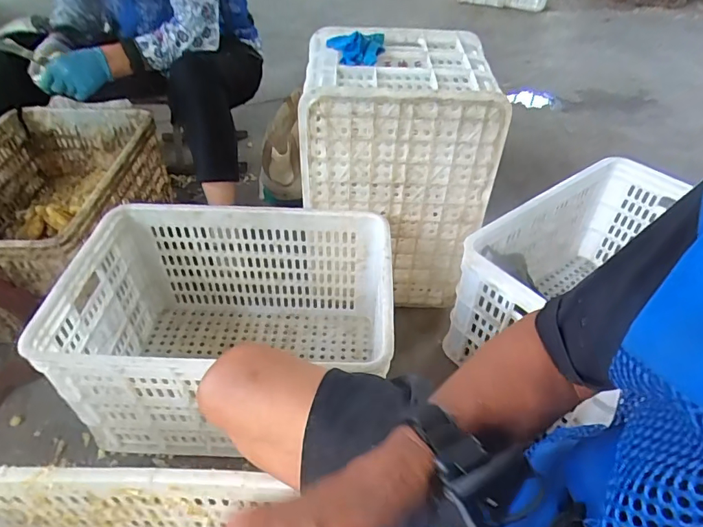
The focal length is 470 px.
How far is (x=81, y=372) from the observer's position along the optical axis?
653mm

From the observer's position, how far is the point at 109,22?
1140 millimetres

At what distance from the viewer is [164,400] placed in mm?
701

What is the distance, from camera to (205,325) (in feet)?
3.31

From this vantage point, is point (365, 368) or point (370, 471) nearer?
point (370, 471)

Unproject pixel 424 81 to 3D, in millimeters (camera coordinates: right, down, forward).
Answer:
(124, -307, 789)

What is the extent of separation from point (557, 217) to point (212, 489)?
840 mm

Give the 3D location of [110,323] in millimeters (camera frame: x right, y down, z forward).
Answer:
(-438, 109, 847)

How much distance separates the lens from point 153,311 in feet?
3.29

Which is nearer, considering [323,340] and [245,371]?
[245,371]

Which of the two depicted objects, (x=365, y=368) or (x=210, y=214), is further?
(x=210, y=214)

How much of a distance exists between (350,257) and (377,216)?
116mm

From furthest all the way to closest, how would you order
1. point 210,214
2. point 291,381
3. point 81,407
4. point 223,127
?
point 223,127, point 210,214, point 81,407, point 291,381

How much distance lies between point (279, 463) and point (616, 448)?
1.088ft

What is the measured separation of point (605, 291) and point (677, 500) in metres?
0.15

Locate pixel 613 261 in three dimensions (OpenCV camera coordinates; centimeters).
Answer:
(17.9, -0.1, 31.8)

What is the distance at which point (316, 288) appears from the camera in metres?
0.99

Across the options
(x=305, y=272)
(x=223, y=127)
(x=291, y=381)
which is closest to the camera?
(x=291, y=381)

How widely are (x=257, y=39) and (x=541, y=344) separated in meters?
1.20

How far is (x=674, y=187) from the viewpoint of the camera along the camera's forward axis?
3.271 ft

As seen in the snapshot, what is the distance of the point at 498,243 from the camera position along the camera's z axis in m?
0.88

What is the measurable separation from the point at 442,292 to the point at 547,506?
712 mm

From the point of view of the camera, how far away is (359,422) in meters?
0.46
